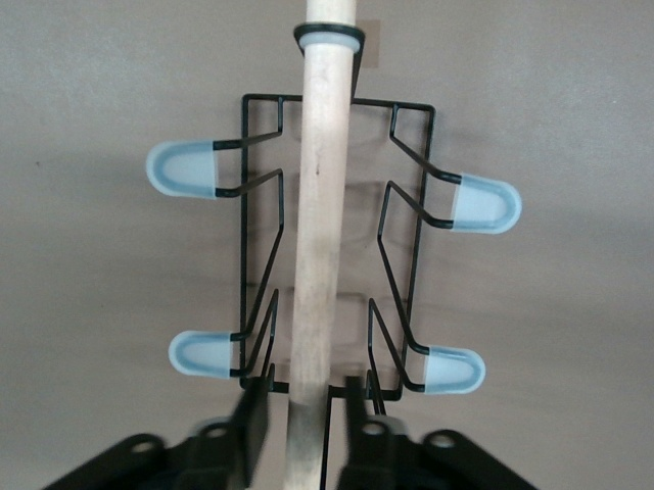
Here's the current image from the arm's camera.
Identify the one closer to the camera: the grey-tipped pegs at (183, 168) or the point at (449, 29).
In this photo, of the grey-tipped pegs at (183, 168) and the point at (449, 29), the one closer to the camera is the grey-tipped pegs at (183, 168).
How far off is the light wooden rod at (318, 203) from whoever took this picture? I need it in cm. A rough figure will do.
From where the picture was taken, the light wooden rod at (318, 203) is about 12 cm away.
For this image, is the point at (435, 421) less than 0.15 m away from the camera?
no
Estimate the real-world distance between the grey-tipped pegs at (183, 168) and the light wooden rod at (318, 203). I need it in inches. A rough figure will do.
Between the grey-tipped pegs at (183, 168) and the light wooden rod at (318, 203), the distance is 2 in.
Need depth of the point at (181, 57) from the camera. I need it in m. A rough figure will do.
The range from the camera to the point at (181, 57) is 0.27 m.
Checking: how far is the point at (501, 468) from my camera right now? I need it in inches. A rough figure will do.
The camera sees the point at (501, 468) at a depth of 4 in.
